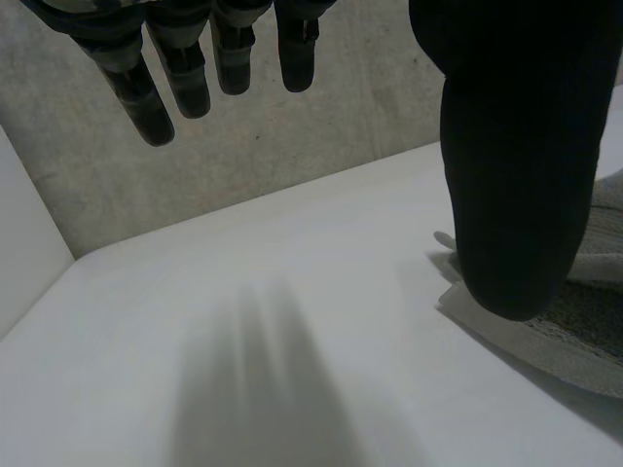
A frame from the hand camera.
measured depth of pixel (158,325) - 35.3 centimetres
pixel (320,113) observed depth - 66.4 centimetres
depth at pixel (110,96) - 58.5 centimetres
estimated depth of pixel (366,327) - 27.5 centimetres
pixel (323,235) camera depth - 45.0 centimetres
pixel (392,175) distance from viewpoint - 60.2 centimetres
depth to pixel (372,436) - 19.4 centimetres
